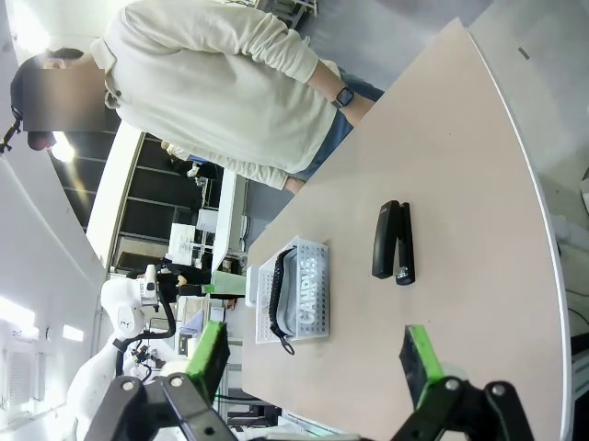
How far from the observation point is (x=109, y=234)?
5831 mm

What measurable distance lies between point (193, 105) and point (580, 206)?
1222 millimetres

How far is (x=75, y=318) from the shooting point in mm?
3825

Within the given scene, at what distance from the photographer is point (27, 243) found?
239.3cm

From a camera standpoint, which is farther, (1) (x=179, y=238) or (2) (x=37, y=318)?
(1) (x=179, y=238)

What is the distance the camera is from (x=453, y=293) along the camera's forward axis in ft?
1.208

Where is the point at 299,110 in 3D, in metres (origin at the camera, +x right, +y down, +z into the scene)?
(0.012, -0.294, 0.803)

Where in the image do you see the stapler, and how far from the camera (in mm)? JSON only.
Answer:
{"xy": [393, 240], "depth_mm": 444}

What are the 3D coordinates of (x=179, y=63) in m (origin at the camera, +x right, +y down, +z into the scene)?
(-0.261, -0.373, 0.665)

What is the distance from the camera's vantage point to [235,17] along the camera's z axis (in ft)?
1.958

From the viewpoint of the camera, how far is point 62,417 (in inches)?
113.09

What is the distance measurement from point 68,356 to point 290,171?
4254 mm

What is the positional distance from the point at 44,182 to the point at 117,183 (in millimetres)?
3574

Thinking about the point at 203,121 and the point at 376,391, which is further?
the point at 203,121

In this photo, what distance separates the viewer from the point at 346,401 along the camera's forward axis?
53.4 centimetres

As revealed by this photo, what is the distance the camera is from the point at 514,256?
293 mm

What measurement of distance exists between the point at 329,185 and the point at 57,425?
4198 mm

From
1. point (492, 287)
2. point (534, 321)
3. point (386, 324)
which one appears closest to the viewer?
point (534, 321)
